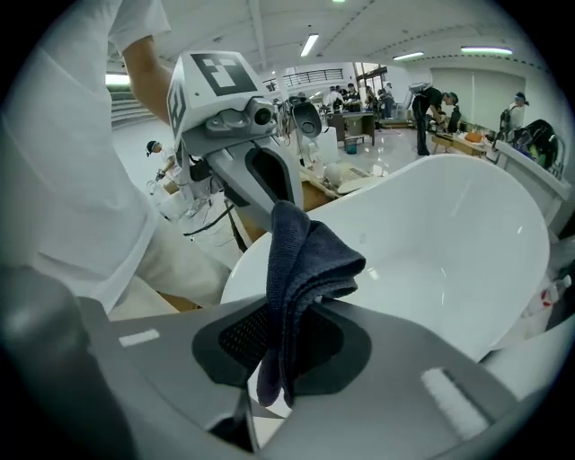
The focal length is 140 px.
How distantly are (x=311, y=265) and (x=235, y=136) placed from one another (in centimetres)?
13.6

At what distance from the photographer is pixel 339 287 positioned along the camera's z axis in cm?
9.0

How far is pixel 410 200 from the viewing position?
1.779 ft

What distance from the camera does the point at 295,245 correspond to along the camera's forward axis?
9.7 centimetres

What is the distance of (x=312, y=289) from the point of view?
0.279ft

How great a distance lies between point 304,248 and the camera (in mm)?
101

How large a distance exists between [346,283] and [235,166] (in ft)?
0.44

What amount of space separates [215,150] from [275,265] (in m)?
0.11

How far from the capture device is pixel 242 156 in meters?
0.12

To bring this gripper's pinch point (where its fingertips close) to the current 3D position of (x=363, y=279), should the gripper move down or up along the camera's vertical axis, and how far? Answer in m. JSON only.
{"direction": "down", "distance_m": 0.219}

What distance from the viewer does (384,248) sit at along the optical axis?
2.127ft

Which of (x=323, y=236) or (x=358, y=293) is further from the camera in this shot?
(x=358, y=293)

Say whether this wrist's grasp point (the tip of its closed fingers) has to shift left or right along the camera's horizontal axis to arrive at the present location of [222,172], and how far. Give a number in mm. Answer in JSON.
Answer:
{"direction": "left", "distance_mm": 49}

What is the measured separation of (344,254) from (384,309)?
0.65 metres

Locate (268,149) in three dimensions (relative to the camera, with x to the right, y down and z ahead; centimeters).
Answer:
(-2.1, -8.8, 13.5)

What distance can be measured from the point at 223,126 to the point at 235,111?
25mm

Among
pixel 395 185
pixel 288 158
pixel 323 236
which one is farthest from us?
pixel 395 185

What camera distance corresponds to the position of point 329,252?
0.322 ft

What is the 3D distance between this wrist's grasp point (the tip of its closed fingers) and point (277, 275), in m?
0.03

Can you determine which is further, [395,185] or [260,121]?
[395,185]

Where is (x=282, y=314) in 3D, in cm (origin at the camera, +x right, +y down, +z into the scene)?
(-0.3, 5.8, 8.3)

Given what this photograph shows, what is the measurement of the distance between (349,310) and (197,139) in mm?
176

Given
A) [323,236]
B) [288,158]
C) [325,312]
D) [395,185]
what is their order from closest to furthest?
1. [325,312]
2. [323,236]
3. [288,158]
4. [395,185]

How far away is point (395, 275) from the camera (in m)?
0.58

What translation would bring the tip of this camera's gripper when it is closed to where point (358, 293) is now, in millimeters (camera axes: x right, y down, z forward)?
(370, 272, 501)

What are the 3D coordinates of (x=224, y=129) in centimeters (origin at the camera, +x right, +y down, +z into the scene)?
(-5.8, -9.1, 10.1)
